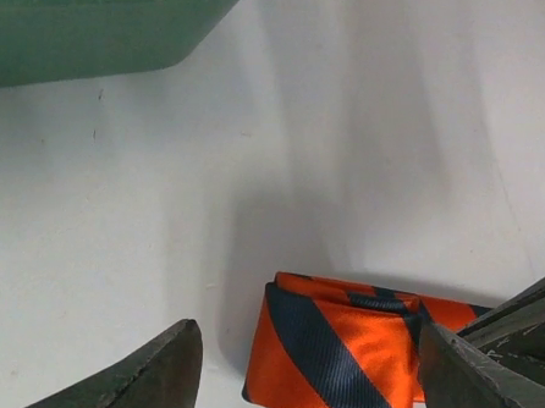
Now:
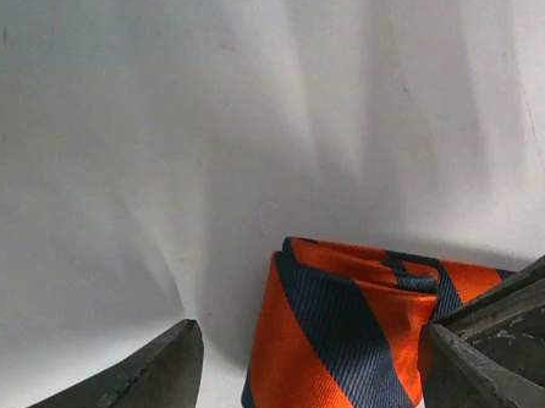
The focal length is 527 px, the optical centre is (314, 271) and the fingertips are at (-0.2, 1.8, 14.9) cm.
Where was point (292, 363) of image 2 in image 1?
[283, 367]
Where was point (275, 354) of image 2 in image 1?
[269, 361]
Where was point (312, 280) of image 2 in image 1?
[299, 304]
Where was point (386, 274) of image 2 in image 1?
[362, 302]
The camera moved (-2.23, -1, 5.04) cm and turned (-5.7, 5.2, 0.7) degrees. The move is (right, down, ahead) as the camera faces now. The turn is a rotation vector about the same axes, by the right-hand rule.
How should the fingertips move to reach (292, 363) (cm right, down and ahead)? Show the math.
Same point in image 1: (283, 367)
Lens distortion: small
Corrected for the turn = (283, 367) rotated by (5.7, -5.2, -0.7) degrees = (236, 315)
Parallax in x = 236 - 292 = -56 px
Pixels from centre = 236 - 314 = -78 px
Depth = (focal length * move right - pixels from centre * move ahead) / parallax = (527 * (-2.23) - (-78) * 5.04) / (-56) = (-1175.21 - (-393.12)) / (-56) = -782.09 / (-56) = 14.0 cm
Right of the camera = (x - centre x) * depth / focal length = (292 - 314) * 14.0 / 527 = -0.6 cm
Down from the camera = (y - centre y) * depth / focal length = (363 - 271) * 14.0 / 527 = 2.4 cm
Offset = (right, down, depth) - fingertips = (-0.6, 2.4, 14.0) - (-0.2, 1.8, 14.9) = (-0.4, 0.6, -0.9) cm
Between the fingers? yes
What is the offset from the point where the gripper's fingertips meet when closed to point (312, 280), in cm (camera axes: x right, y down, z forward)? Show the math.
Same point in image 1: (299, 304)
Lens distortion: small
Corrected for the turn = (299, 304) rotated by (5.7, -5.2, -0.7) degrees = (251, 252)
Parallax in x = 251 - 312 = -61 px
Pixels from centre = 251 - 314 = -63 px
Depth = (focal length * move right - pixels from centre * move ahead) / parallax = (527 * (-2.23) - (-63) * 5.04) / (-61) = (-1175.21 - (-317.52)) / (-61) = -857.69 / (-61) = 14.1 cm
Right of the camera = (x - centre x) * depth / focal length = (312 - 314) * 14.1 / 527 = -0.1 cm
Down from the camera = (y - centre y) * depth / focal length = (280 - 271) * 14.1 / 527 = 0.2 cm
Offset = (right, down, depth) - fingertips = (-0.1, 0.2, 14.1) - (-0.2, 1.8, 14.9) = (0.1, -1.6, -0.8) cm
Between the fingers? maybe
